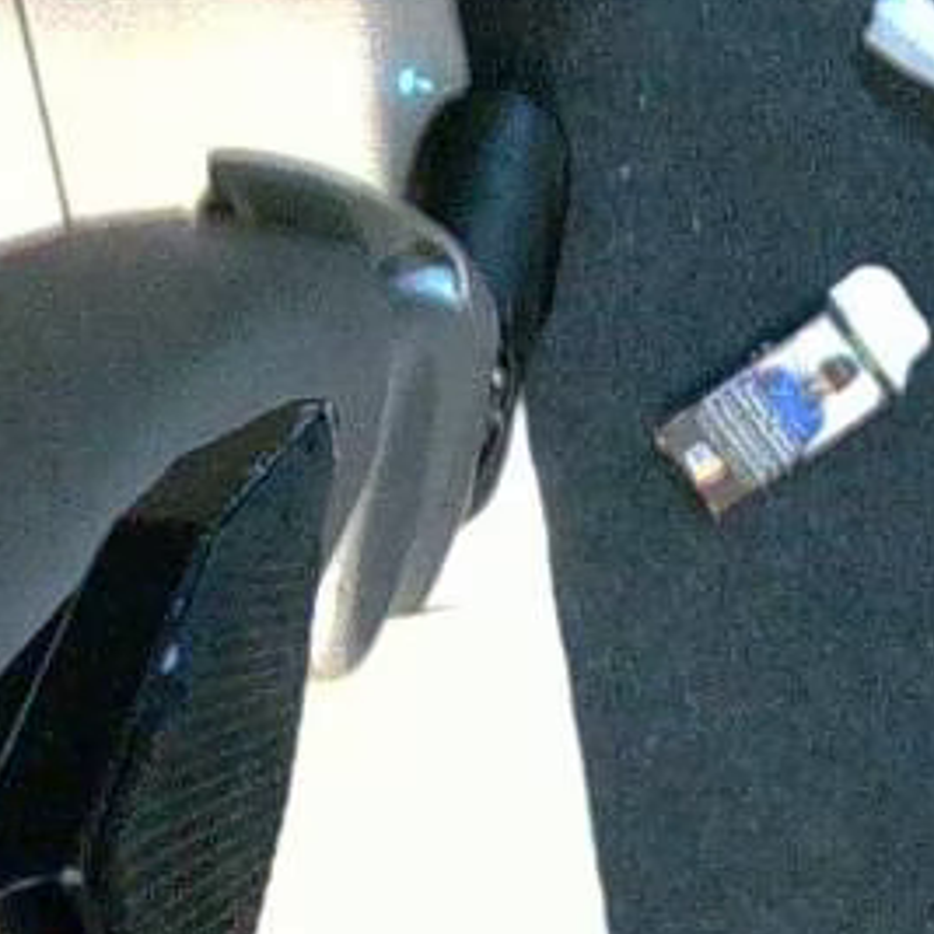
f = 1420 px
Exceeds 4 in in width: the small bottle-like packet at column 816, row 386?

No

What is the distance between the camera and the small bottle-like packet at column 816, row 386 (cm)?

About 61.1 cm.

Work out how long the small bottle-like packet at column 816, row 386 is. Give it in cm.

Looks like 12.3 cm.

